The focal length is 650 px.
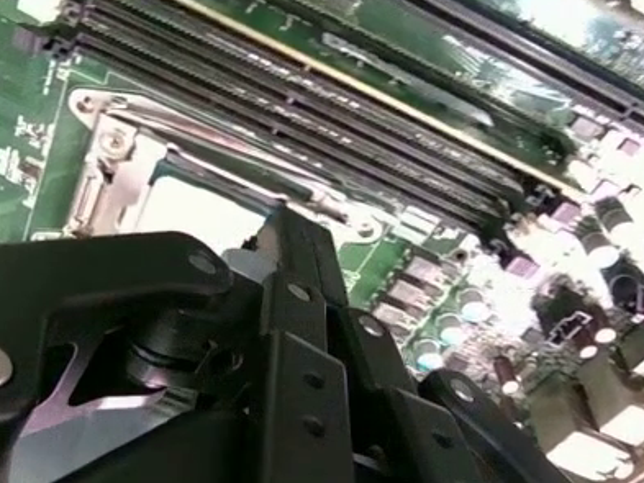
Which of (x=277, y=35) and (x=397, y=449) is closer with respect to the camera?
(x=397, y=449)

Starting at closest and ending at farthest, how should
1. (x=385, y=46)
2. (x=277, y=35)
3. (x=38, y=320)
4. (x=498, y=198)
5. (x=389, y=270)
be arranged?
(x=38, y=320) → (x=277, y=35) → (x=385, y=46) → (x=498, y=198) → (x=389, y=270)

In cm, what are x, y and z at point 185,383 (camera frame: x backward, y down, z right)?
(-11.0, 2.5, -2.4)

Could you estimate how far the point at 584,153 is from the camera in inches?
7.81

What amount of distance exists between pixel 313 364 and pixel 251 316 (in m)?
0.022

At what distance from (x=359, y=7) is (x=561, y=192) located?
0.075 metres

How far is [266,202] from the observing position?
0.203m

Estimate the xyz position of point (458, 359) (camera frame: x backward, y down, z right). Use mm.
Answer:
(-244, 44, 50)

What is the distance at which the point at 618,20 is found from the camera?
0.583 ft

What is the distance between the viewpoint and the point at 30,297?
8.3 centimetres

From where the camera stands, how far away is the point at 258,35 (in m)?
0.146

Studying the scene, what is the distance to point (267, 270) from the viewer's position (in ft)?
0.431

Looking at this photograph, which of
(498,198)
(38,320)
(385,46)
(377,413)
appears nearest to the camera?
(38,320)

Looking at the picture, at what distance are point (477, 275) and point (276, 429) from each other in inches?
6.13

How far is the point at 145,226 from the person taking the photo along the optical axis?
0.673 ft

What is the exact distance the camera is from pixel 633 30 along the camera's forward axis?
0.587 feet

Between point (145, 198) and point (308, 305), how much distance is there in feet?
0.325

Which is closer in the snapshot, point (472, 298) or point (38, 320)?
point (38, 320)

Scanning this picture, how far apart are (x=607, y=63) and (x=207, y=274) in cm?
13.0

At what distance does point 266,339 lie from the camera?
0.099 m

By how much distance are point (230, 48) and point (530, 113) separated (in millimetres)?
85

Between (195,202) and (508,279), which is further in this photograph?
(508,279)

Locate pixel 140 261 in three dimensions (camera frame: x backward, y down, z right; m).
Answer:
(-0.104, 0.003, -0.030)
